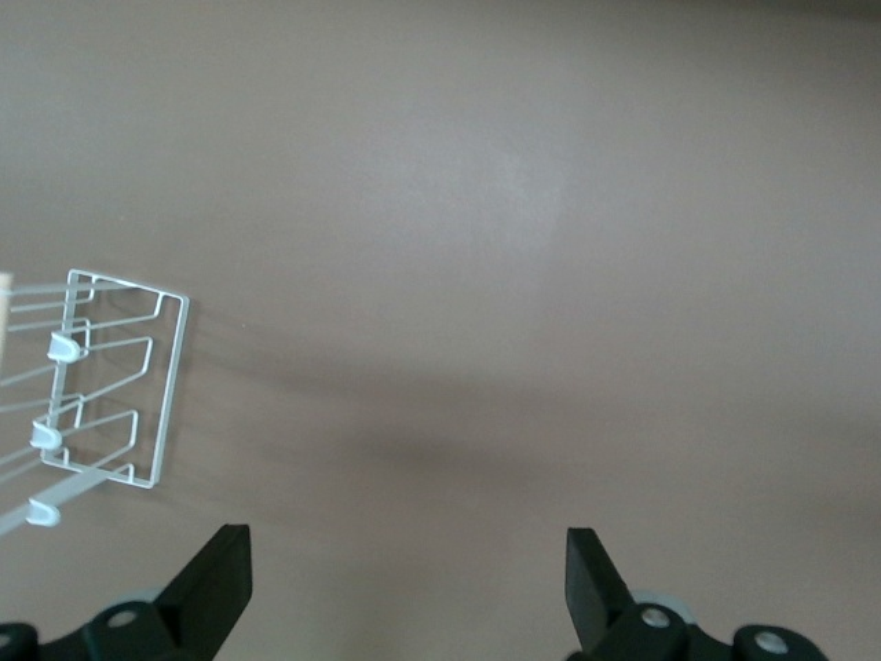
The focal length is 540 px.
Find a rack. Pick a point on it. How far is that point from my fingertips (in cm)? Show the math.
Where the fingertips would meet: at (411, 538), depth ≈ 16.4 cm
Rack: at (108, 365), depth ≈ 60.3 cm
Forward = object depth − fingertip depth = 60.3 − 16.4 = 43.9 cm
Right of the fingertips ≈ -37.3 cm
Down from the fingertips ≈ -2.9 cm
Straight-line distance = √(forward² + right² + down²) = √(43.9² + (-37.3)² + (-2.9)²) = 57.7 cm
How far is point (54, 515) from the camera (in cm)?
46.2
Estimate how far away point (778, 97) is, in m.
0.53
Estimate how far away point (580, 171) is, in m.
0.55
